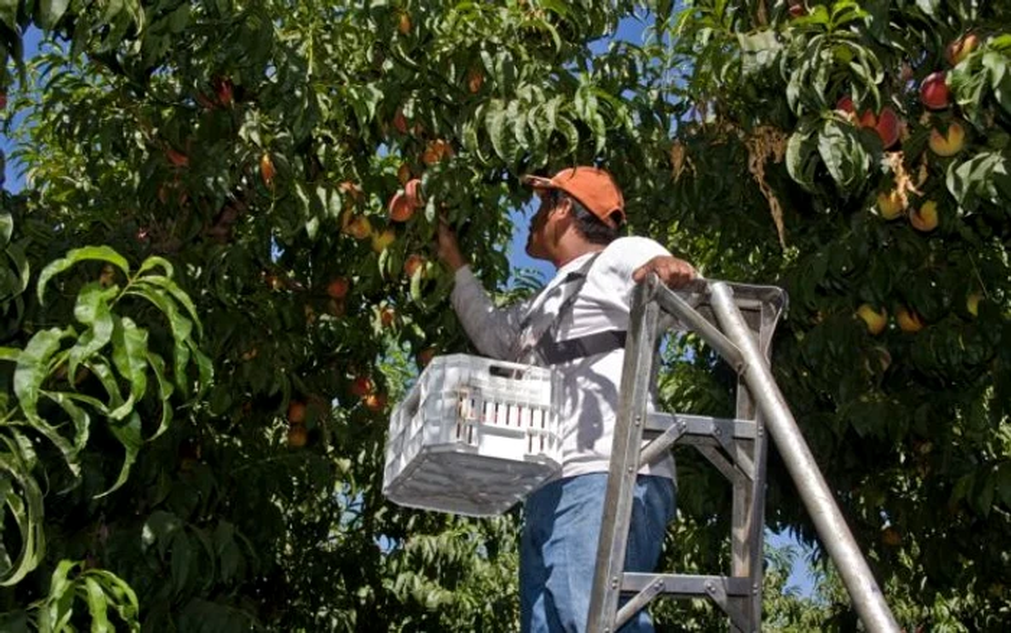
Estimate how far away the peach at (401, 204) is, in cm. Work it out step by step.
Opposite edges: (400, 189), (400, 222)
Real size: about 9.4 cm
Size in pixels = 222 - 189 = 33 px
Focal length: about 1490 px
Depth = focal length * real size / size in pixels = 1490 * 9.4 / 33 = 424.4 cm
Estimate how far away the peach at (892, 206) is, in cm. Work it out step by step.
Opposite edges: (890, 190), (890, 220)
Real size: about 8.6 cm
Size in pixels = 220 - 190 = 30 px
Depth = focal length * real size / size in pixels = 1490 * 8.6 / 30 = 427.1 cm
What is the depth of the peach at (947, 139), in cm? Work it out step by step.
Opposite edges: (928, 139), (965, 139)
Real size: about 10.2 cm
Size in pixels = 965 - 928 = 37 px
Depth = focal length * real size / size in pixels = 1490 * 10.2 / 37 = 410.8 cm
